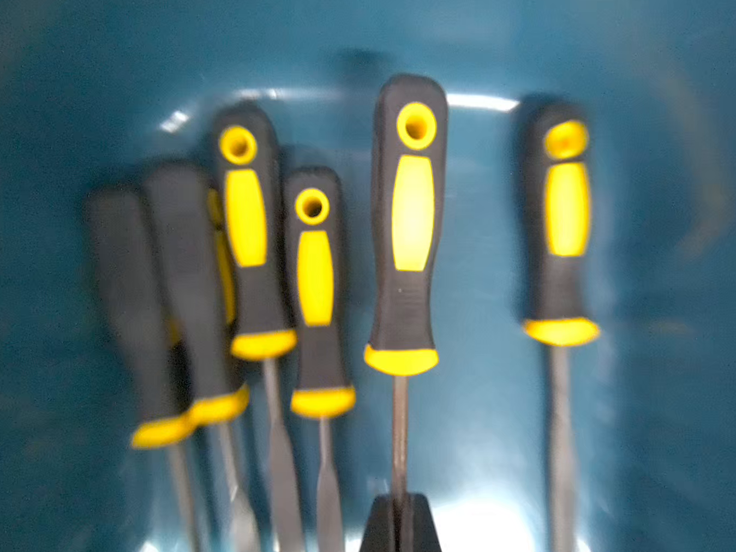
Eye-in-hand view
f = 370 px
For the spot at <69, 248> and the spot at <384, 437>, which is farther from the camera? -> the spot at <384, 437>
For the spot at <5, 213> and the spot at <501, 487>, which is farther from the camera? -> the spot at <501, 487>
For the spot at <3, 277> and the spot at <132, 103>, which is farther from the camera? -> the spot at <132, 103>
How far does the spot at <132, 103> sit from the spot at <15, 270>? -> approx. 44 millimeters
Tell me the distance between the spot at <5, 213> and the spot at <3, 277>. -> approx. 11 millimeters
